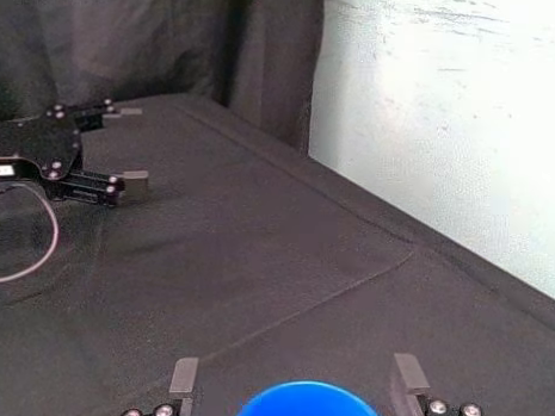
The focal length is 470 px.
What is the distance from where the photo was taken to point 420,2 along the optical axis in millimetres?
746

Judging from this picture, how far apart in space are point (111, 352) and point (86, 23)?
0.587 meters

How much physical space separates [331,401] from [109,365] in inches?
7.14

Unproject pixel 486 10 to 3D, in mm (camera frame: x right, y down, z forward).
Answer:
(287, -273, 658)

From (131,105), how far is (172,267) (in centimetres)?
46.8

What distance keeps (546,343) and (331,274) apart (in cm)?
17.5

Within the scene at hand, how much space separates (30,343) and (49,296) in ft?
0.177

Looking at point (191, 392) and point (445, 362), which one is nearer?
point (191, 392)

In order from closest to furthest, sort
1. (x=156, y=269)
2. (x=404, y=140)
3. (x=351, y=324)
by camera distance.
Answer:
1. (x=351, y=324)
2. (x=156, y=269)
3. (x=404, y=140)

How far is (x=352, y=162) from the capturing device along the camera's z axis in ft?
3.221

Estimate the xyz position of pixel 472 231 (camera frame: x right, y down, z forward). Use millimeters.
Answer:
(316, 39, 770)

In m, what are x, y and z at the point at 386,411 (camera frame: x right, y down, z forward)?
(0.070, 0.132, 0.301)

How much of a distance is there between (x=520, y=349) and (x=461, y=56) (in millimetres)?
496

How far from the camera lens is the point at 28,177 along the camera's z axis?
359 millimetres

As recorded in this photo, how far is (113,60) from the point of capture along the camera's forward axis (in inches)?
30.49

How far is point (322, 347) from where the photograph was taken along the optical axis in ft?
1.140

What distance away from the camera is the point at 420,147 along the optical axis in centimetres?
81.7

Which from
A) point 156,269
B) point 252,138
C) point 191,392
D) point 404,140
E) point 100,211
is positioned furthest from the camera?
point 404,140

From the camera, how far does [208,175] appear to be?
58.5 centimetres

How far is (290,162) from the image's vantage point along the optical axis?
619mm

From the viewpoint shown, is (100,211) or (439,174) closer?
(100,211)

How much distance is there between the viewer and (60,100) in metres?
0.784

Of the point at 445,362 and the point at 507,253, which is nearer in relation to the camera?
the point at 445,362
